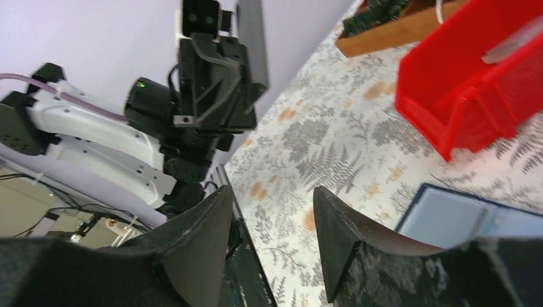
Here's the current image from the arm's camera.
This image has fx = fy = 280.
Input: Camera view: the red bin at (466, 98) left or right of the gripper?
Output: Right.
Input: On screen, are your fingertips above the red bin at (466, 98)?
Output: No.
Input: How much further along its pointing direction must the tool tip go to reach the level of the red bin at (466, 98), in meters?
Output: Roughly 0.101 meters.
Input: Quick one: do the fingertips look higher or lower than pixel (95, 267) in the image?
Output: Higher.
